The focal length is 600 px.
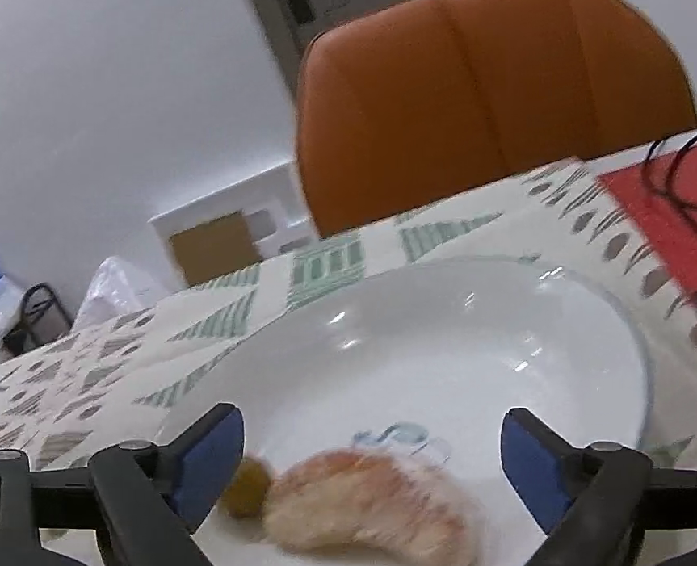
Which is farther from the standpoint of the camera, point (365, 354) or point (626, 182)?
point (626, 182)

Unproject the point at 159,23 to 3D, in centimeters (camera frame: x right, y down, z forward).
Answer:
(-53.2, -72.1, 151.5)

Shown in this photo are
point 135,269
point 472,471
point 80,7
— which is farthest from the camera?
point 135,269

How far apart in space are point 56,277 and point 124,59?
2.522 feet

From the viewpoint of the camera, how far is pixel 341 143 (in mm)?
651

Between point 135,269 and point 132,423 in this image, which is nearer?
point 132,423

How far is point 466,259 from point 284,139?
144.6 cm

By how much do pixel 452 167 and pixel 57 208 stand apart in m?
1.502

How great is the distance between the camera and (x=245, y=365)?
0.297 m

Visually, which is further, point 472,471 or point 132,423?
point 132,423

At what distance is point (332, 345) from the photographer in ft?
0.996

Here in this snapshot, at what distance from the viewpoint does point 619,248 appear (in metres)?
0.285

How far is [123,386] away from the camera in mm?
388

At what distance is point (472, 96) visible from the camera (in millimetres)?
695

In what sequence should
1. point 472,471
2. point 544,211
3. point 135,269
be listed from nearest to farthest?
point 472,471
point 544,211
point 135,269

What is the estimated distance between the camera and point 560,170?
43.1 centimetres

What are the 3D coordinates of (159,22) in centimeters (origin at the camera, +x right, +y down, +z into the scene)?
(-53.2, -72.3, 151.5)

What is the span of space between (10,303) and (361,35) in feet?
5.310

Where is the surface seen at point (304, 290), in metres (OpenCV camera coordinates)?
(-0.031, 0.005, 0.419)

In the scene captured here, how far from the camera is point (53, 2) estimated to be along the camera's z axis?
4.844ft

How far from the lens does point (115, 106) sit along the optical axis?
1.622m

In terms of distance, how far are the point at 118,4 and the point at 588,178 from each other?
1.553m

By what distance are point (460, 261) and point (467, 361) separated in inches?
1.97
